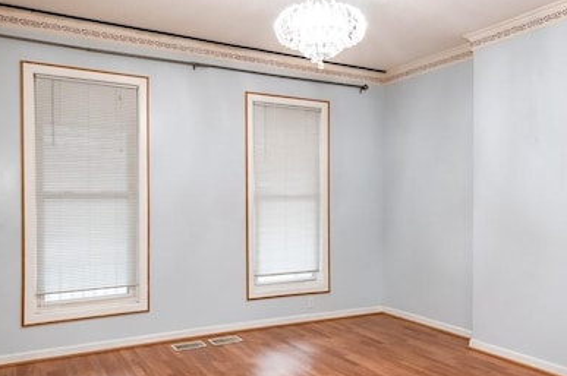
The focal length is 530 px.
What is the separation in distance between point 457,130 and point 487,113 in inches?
26.3

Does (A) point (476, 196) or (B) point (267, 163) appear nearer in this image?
(A) point (476, 196)

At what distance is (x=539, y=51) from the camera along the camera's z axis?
3.94 m

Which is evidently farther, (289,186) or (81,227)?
(289,186)

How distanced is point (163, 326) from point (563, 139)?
3751 mm

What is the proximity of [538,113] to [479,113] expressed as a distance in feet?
2.02

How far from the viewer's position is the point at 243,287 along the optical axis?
5295 millimetres

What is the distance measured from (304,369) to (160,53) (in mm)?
3074

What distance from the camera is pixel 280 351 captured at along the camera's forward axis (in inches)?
179

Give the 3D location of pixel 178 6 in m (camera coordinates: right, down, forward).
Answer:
(-0.79, -1.39, 4.17)

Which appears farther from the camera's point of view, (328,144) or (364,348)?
(328,144)

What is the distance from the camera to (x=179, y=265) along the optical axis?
16.4 feet

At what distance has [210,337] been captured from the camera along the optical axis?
198 inches

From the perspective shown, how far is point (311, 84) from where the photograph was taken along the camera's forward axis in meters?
5.75

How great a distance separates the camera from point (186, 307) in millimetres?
5033

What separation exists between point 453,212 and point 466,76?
4.38 feet

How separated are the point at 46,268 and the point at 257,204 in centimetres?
197

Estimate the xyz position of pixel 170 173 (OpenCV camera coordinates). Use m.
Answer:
(-1.02, -0.13, 4.99)

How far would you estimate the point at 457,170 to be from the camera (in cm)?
507

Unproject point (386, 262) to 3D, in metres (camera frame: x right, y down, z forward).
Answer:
(1.21, 0.88, 6.08)

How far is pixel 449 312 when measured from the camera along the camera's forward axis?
5097mm
